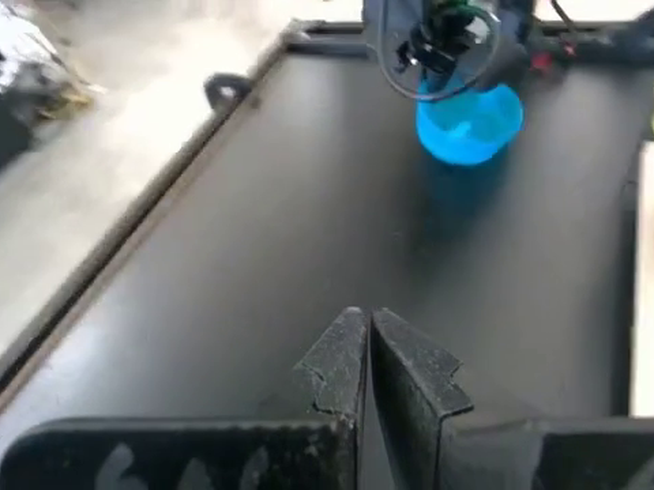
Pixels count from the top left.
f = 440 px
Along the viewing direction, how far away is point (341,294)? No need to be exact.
435 mm

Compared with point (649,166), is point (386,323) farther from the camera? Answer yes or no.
No

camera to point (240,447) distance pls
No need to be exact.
35 mm

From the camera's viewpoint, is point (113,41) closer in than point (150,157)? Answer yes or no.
No

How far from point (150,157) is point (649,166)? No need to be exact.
2489 mm

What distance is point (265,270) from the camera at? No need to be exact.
477 mm

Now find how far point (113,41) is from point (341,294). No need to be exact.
4208 mm

